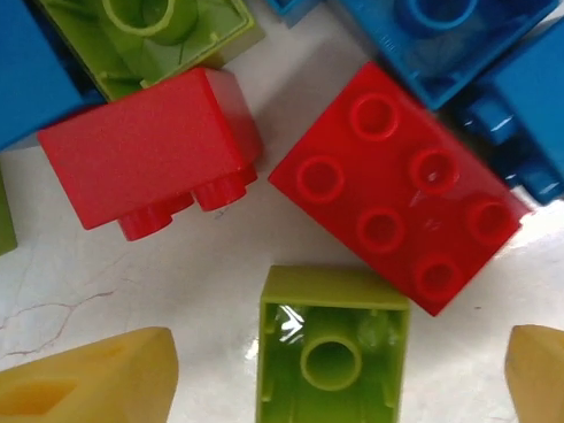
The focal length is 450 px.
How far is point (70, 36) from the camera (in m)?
0.082
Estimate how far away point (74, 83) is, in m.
0.076
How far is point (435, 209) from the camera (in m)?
0.093
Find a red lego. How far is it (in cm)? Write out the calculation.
Pixel: (378, 171)
Opposite edges: (318, 119), (484, 264)
Span in pixels = sqrt((484 - 318)**2 + (264 - 119)**2) = 220 px
True span ~ 4.7 cm
Depth = focal length * true span / span in pixels = 450 * 4.7 / 220 = 9.6 cm
